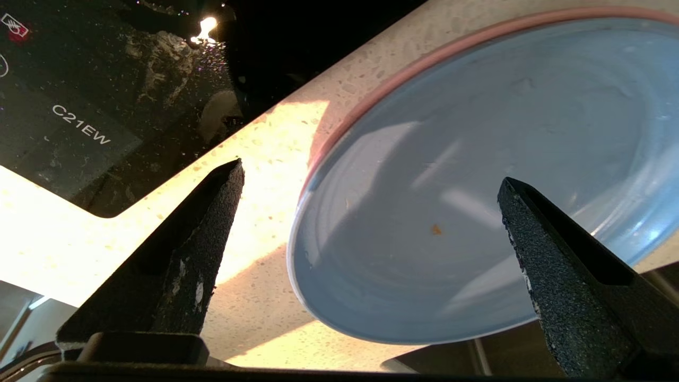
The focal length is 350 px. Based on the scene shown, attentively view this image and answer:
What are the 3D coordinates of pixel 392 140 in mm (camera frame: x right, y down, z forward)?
(22, -23, 147)

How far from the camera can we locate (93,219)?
176 millimetres

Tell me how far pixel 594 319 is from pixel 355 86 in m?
0.11

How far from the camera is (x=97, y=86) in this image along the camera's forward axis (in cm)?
12.7

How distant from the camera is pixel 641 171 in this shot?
0.582 feet

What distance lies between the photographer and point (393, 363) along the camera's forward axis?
1.152ft

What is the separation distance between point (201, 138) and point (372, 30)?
0.08 m

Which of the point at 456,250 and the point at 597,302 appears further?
the point at 456,250

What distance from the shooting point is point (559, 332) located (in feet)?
0.29

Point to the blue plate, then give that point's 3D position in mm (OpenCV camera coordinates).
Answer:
(477, 159), at (65, -16, 163)

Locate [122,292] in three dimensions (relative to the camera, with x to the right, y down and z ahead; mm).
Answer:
(-47, 21, 73)

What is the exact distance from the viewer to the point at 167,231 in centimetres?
8.9

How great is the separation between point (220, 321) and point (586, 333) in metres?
0.25

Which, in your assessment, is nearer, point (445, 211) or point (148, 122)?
point (148, 122)

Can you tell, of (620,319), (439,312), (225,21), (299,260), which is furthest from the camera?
(439,312)

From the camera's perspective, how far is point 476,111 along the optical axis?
143 mm

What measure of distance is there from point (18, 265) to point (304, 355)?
22.3 centimetres

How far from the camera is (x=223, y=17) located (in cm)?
11.6
